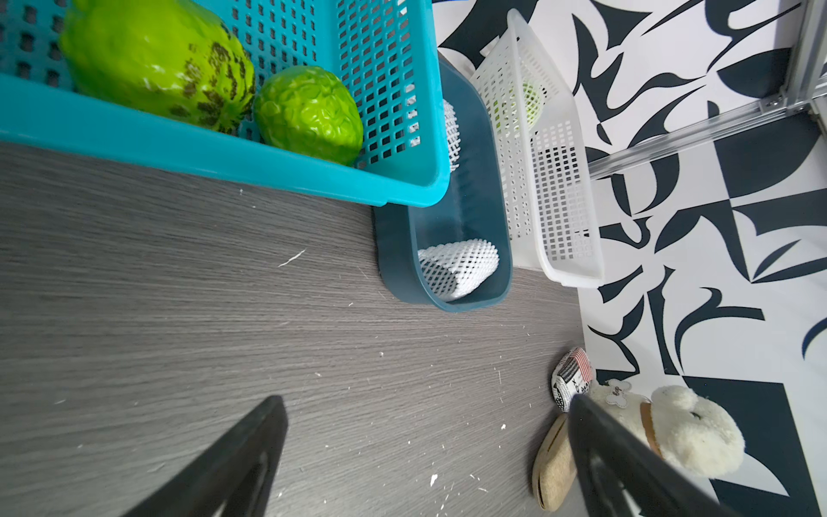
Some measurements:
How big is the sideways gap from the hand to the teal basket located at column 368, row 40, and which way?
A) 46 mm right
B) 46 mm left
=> B
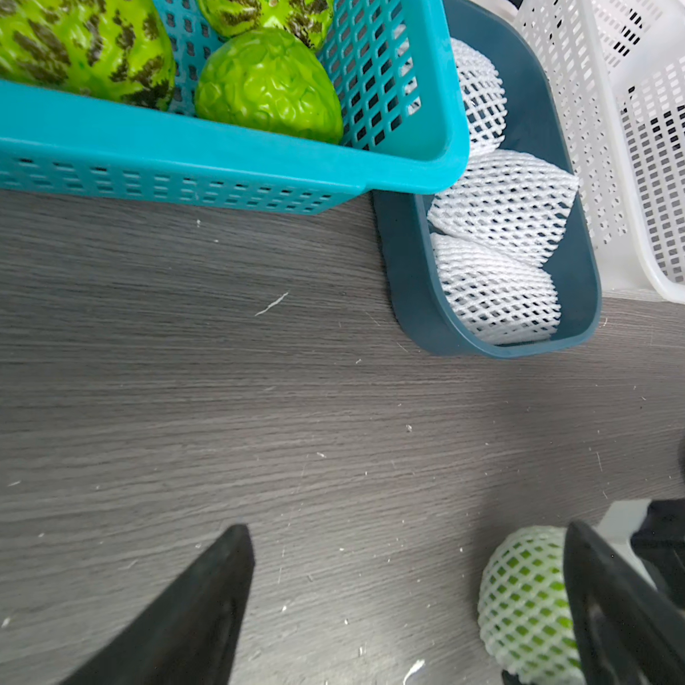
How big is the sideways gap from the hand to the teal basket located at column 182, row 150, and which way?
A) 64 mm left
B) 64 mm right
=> A
